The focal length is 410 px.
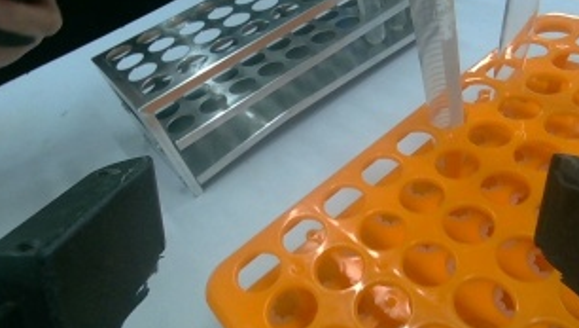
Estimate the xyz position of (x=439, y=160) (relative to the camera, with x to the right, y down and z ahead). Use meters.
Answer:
(0.065, -0.002, 0.174)

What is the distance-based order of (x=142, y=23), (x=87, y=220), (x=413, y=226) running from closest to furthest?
(x=87, y=220)
(x=413, y=226)
(x=142, y=23)

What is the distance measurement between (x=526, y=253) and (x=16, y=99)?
20.06 inches

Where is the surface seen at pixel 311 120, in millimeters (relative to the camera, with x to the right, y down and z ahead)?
(16, -31, 298)

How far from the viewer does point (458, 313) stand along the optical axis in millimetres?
126

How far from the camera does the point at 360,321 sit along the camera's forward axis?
132 mm

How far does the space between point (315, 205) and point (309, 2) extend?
5.97 inches

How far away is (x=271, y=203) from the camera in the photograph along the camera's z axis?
25.0 centimetres

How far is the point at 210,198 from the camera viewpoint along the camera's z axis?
0.269 m

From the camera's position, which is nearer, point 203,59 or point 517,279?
point 517,279

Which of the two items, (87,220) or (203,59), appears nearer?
(87,220)

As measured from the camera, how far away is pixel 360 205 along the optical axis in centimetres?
17.0

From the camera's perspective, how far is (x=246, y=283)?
0.176 metres

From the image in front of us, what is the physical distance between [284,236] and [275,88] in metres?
0.124

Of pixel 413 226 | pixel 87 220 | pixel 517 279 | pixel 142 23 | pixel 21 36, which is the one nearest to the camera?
pixel 87 220

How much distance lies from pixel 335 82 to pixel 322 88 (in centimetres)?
1.2

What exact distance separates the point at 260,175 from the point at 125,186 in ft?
0.624

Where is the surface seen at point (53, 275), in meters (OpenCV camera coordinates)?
(-0.035, 0.017, 0.063)

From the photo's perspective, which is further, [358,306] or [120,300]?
[358,306]

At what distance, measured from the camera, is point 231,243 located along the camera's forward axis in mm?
237

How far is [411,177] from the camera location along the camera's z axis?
17.0 cm

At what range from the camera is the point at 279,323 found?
0.143 meters

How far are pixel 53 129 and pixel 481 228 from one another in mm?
384
